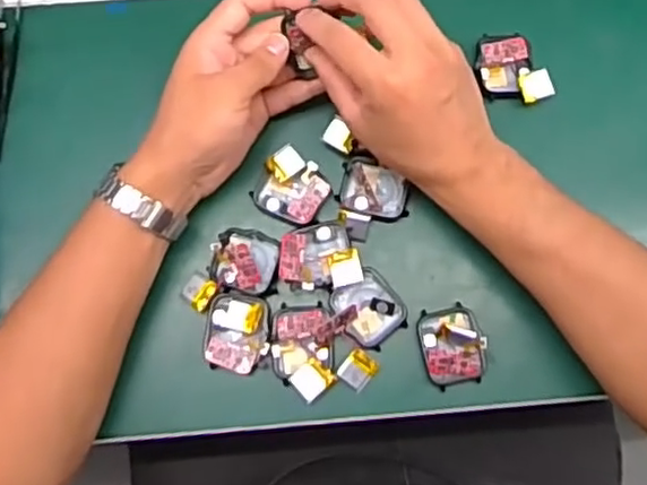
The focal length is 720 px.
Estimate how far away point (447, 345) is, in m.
0.45
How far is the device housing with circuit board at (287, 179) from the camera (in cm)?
47.7
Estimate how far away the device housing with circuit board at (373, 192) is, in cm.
48.0
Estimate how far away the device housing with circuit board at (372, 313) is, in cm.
46.3
